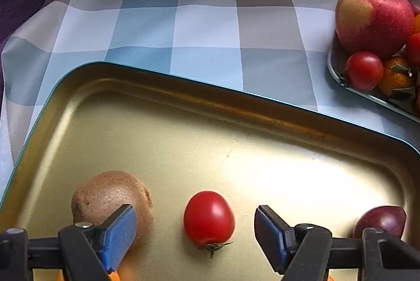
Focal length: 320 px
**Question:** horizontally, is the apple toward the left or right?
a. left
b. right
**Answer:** b.

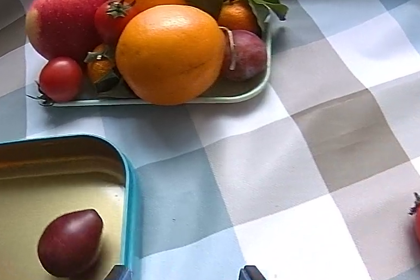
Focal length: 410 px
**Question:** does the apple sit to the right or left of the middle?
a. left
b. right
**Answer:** a.

